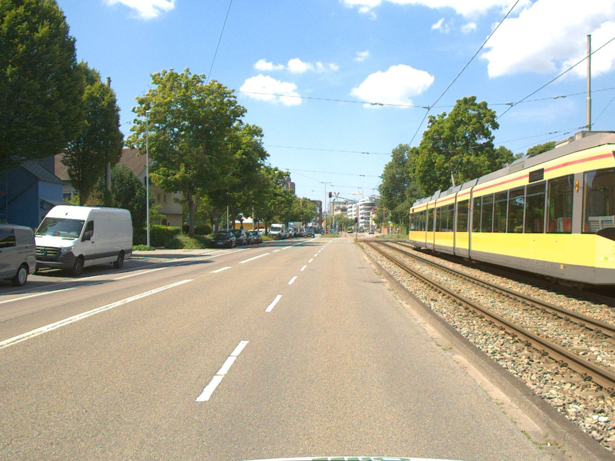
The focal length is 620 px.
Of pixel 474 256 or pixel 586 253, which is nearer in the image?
pixel 586 253

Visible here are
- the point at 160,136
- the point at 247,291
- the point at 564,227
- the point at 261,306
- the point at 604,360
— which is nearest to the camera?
the point at 604,360

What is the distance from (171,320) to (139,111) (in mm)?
48363

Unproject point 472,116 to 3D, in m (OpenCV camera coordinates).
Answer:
(20.74, -13.59, 77.10)

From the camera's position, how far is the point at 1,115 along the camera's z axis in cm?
2712

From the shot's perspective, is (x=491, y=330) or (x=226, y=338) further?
(x=491, y=330)

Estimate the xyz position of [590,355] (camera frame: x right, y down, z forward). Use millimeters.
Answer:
(3613, 1525, 7812)

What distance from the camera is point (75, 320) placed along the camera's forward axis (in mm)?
10359

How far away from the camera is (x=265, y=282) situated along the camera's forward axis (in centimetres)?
1785

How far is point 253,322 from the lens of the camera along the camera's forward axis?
33.8ft

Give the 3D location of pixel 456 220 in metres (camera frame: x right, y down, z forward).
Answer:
(6.60, -0.41, 27.30)

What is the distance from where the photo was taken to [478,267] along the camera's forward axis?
24.8 metres

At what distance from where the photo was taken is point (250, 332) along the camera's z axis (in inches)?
366

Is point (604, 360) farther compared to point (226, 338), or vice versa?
point (226, 338)

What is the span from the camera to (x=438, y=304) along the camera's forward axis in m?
12.7

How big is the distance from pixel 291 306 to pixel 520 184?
8.57 m

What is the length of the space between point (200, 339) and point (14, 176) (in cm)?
2825

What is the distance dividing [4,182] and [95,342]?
92.3ft

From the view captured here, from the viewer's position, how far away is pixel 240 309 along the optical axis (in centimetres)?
1206

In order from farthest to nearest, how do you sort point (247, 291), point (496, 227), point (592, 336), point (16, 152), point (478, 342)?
point (16, 152)
point (496, 227)
point (247, 291)
point (592, 336)
point (478, 342)

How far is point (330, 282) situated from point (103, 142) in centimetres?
2429

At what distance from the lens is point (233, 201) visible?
217 ft

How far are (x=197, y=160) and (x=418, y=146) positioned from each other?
3327 centimetres
